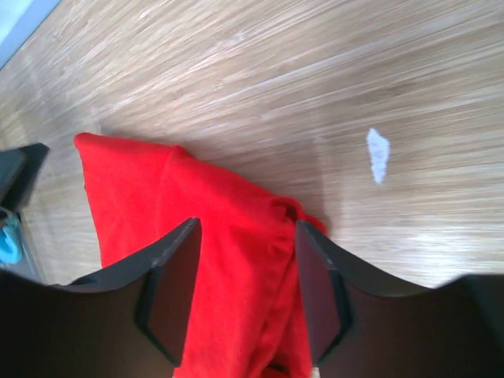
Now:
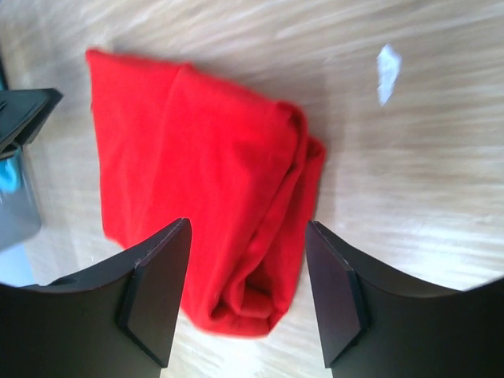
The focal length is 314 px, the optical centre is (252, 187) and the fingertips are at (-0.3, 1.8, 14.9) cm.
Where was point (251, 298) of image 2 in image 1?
[269, 375]
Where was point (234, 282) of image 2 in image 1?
[252, 375]
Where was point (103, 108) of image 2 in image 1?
[96, 188]
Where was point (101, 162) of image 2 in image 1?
[100, 241]
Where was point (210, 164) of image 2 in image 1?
[210, 251]
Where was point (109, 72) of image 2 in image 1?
[98, 152]
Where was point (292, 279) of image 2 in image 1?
[307, 356]
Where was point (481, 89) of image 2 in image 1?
[478, 170]
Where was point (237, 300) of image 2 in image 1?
out of view
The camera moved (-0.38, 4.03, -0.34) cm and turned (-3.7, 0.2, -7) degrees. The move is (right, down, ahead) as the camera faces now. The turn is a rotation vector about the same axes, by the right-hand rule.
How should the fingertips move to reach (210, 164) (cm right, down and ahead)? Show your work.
Match in image 1: (210, 251)
Lens distortion: small
With the camera's turn undone = (210, 251) rotated by (3.7, -0.2, 7) degrees = (203, 225)
Shift in y = 225 − 164 = 61 px
Pixels from centre = 225 − 187 = 38 px
Depth = (focal length × move down − pixels from centre × move ahead) ÷ shift = (314 × 4.03 − 38 × (-0.34)) ÷ 61 = (1265.42 − (-12.92)) ÷ 61 = 1278.34 ÷ 61 = 21.0 cm
Right of the camera = (x − centre x) × depth ÷ focal length = (210 − 252) × 21.0 ÷ 314 = -2.8 cm
Down from the camera = (y − centre y) × depth ÷ focal length = (164 − 187) × 21.0 ÷ 314 = -1.5 cm
From the fingertips = (right, down, depth) − fingertips = (-2.8, -1.5, 21.0) − (-0.3, 1.8, 14.9) = (-2.5, -3.3, 6.1) cm
Is that point where the fingertips would close? no
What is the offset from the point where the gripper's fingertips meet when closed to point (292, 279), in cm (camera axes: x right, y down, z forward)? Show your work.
Match in image 1: (307, 356)
Lens distortion: small
With the camera's turn undone = (307, 356) rotated by (3.7, -0.2, 7) degrees = (285, 336)
Shift in y = 336 − 279 = 57 px
Pixels from centre = 336 − 187 = 149 px
Depth = (focal length × move down − pixels from centre × move ahead) ÷ shift = (314 × 4.03 − 149 × (-0.34)) ÷ 57 = (1265.42 − (-50.66)) ÷ 57 = 1316.08 ÷ 57 = 23.1 cm
Right of the camera = (x − centre x) × depth ÷ focal length = (292 − 252) × 23.1 ÷ 314 = 2.9 cm
Down from the camera = (y − centre y) × depth ÷ focal length = (279 − 187) × 23.1 ÷ 314 = 6.8 cm
From the fingertips = (right, down, depth) − fingertips = (2.9, 6.8, 23.1) − (-0.3, 1.8, 14.9) = (3.2, 5.0, 8.2) cm
Is that point where the fingertips would close? no
